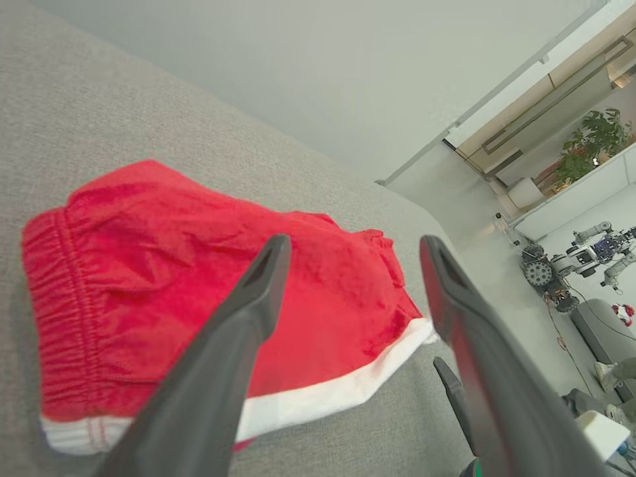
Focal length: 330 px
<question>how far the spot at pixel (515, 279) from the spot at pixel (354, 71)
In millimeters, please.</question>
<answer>2477 mm.</answer>
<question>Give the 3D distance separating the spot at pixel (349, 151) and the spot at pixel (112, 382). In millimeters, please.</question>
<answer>748 mm.</answer>
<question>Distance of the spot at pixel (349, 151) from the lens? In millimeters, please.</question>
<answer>793 mm.</answer>
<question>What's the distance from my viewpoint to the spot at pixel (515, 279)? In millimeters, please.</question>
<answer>2477 mm.</answer>
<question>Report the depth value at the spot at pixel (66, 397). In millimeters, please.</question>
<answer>103 mm.</answer>
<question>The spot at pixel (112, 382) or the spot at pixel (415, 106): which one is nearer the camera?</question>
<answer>The spot at pixel (112, 382).</answer>
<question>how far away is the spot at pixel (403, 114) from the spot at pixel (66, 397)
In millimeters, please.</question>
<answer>767 mm.</answer>
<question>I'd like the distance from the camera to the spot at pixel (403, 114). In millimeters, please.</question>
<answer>734 mm.</answer>
